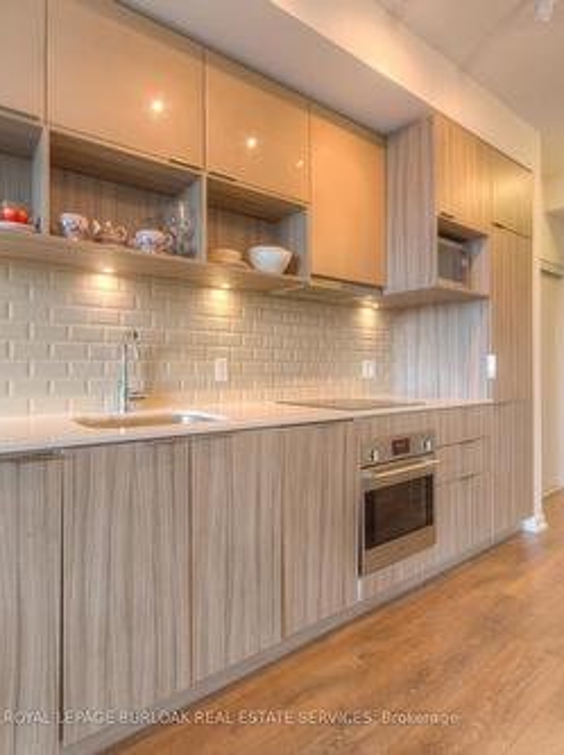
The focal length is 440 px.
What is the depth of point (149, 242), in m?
1.756
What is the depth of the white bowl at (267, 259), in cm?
205.8
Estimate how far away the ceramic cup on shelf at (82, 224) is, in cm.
158.0
